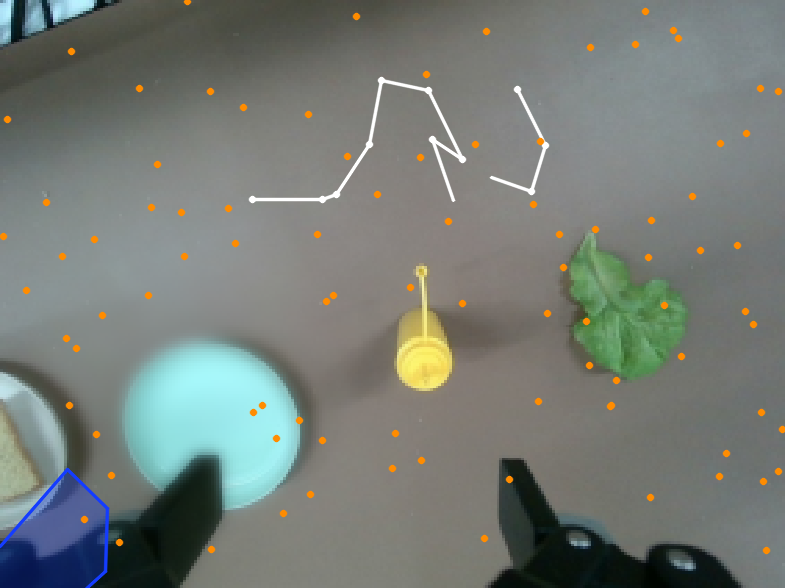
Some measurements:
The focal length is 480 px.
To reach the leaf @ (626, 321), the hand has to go right.
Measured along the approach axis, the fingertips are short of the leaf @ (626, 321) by 35.3 cm.
